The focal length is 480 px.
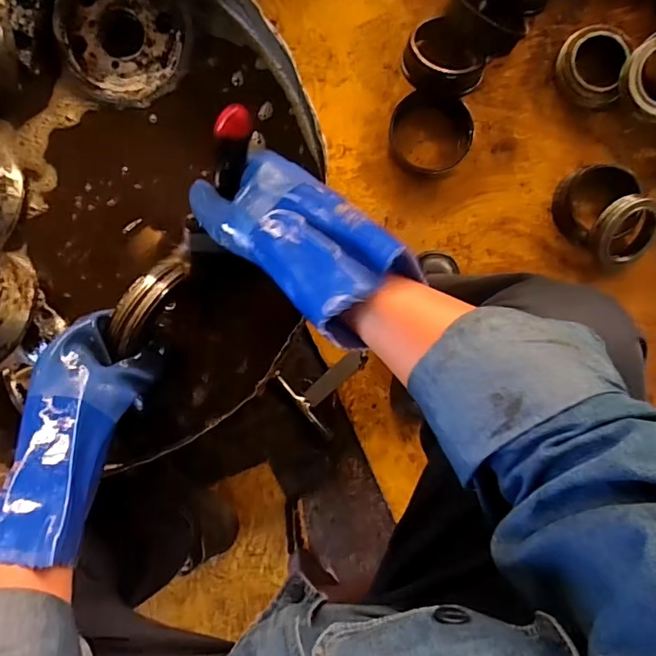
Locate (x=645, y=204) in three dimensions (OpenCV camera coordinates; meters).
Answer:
(0.436, -0.169, 0.663)

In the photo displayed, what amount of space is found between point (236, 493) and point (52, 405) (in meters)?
0.450

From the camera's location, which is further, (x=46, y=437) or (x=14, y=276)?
(x=14, y=276)

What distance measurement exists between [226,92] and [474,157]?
431mm

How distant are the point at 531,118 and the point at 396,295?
0.604 m

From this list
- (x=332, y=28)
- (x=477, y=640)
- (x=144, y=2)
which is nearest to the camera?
(x=477, y=640)

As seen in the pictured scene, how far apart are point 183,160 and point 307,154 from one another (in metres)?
0.124

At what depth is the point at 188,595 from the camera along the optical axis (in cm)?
77.1

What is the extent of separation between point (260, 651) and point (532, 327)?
9.37 inches

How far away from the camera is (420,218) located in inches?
30.69

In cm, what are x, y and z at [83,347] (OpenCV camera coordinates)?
(-20.4, 1.6, 40.4)

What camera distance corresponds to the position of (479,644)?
0.208 metres

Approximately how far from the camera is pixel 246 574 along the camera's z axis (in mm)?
762

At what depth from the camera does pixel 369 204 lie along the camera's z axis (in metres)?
0.761

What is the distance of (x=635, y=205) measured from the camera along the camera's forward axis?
66.1 centimetres

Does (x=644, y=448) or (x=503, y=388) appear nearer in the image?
(x=644, y=448)

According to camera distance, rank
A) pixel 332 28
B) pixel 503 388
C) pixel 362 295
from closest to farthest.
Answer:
pixel 503 388 < pixel 362 295 < pixel 332 28

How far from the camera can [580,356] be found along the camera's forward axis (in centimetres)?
26.0

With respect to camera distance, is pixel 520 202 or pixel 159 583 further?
pixel 520 202

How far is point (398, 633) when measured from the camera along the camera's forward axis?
22.0cm

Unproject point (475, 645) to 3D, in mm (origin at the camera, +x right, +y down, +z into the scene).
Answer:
(63, 136, 207)

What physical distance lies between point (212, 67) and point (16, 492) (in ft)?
1.349

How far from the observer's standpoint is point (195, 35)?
1.549ft
